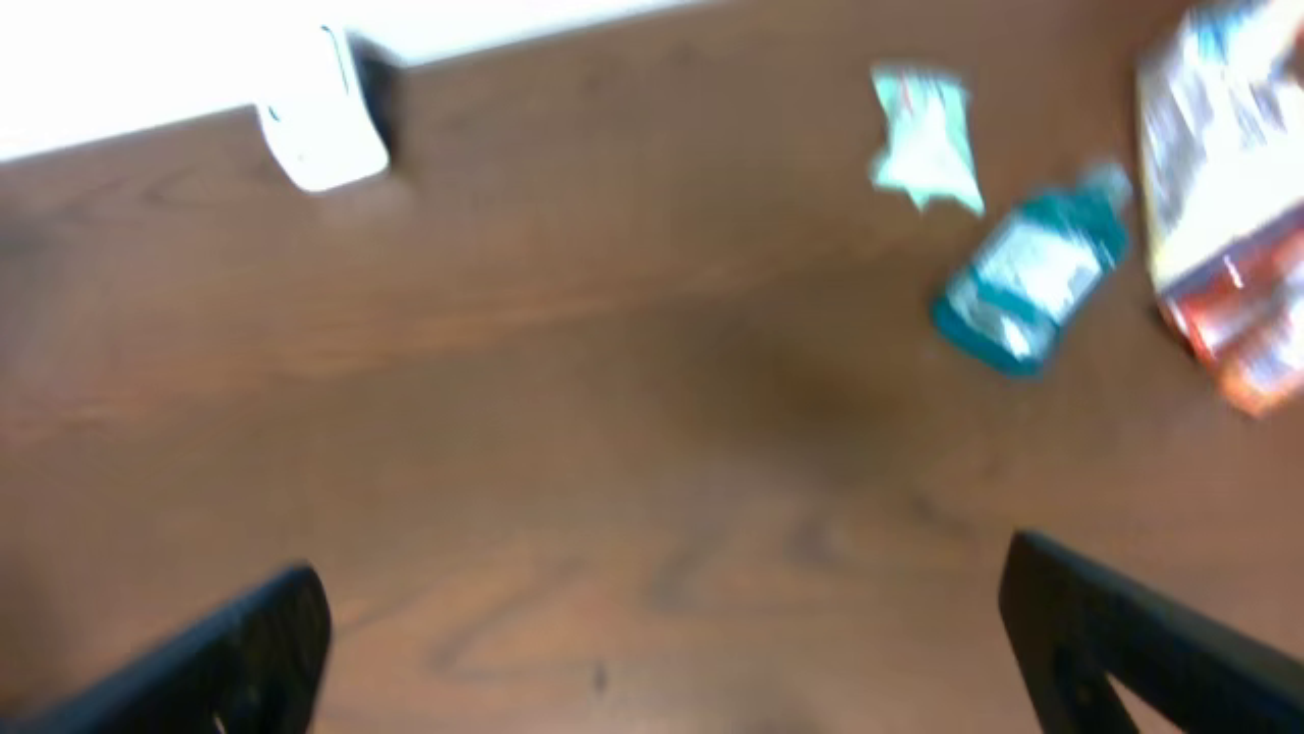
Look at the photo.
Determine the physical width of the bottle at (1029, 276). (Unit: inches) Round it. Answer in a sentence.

Edge to edge, the bottle at (1029, 276) spans 3 inches.

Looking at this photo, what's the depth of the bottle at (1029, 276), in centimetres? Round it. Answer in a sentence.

The bottle at (1029, 276) appears at a camera distance of 43 centimetres.

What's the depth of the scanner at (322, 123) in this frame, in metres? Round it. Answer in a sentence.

The scanner at (322, 123) is at a depth of 0.55 metres.

